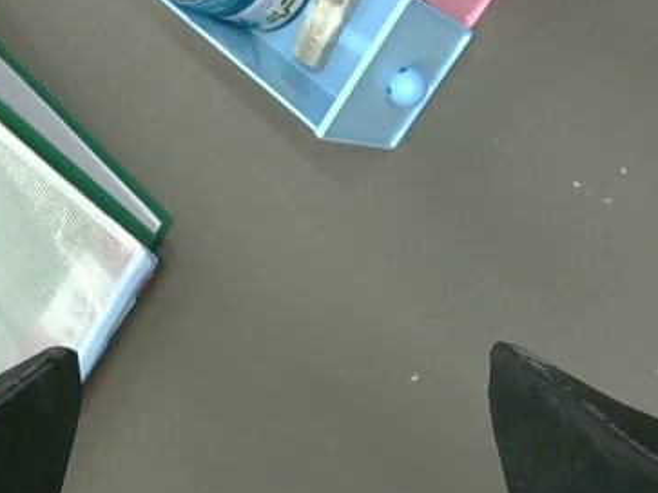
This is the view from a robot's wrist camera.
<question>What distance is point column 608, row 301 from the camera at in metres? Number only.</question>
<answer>0.341</answer>
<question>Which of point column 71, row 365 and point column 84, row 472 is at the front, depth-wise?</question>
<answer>point column 71, row 365</answer>
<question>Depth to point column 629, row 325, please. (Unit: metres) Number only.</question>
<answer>0.337</answer>
